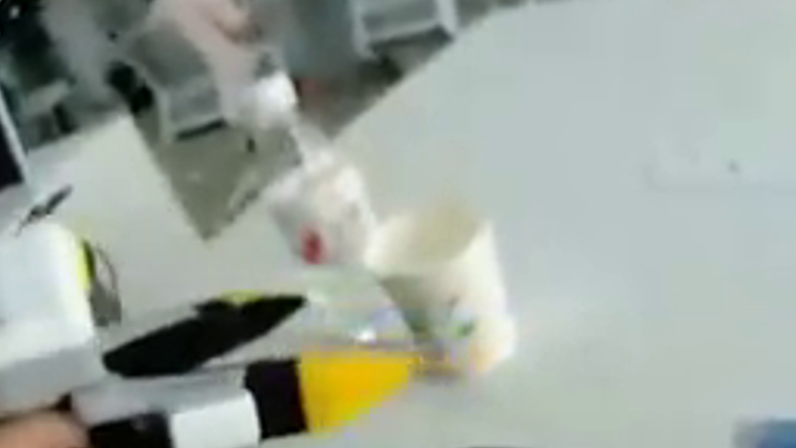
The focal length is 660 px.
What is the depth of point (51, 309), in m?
0.23
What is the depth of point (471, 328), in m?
0.34
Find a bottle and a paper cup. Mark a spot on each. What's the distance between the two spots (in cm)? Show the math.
Bottle: pixel (315, 191), depth ≈ 37.2 cm
Paper cup: pixel (449, 315), depth ≈ 33.0 cm
Offset in the image plane ≈ 9.8 cm
Depth offset = 37.2 - 33.0 = 4.2 cm
Straight-line distance = √(offset in the image plane² + depth offset²) = √(9.8² + 4.2²) = 10.7 cm
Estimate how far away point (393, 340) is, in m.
0.41
